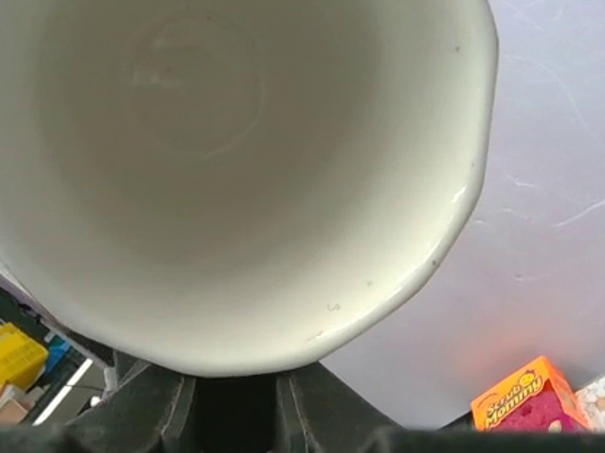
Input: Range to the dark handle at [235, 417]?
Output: 110 mm
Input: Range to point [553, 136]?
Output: 590 mm
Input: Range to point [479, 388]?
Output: 732 mm
